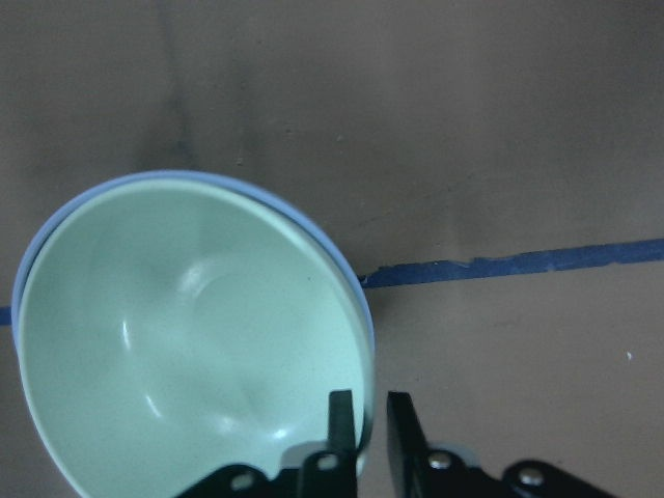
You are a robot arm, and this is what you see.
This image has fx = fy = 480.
Question: Find the real distance, not the image one, between the green bowl located at x=175, y=332 and the spot at pixel x=569, y=57.
Answer: roughly 8.0 inches

Question: So is the green bowl located at x=175, y=332 further from the camera than 12 inches, would you say?
Answer: no

Question: Does the spot at pixel x=552, y=444 or the spot at pixel x=226, y=62 sit farther from the camera?
Answer: the spot at pixel x=552, y=444

Question: Tell me the distance from the viewpoint to the spot at pixel x=369, y=93.
Answer: roughly 8.1 inches

Question: How far into the scene is the spot at pixel x=316, y=406, counting from the camera?
Answer: roughly 8.0 inches

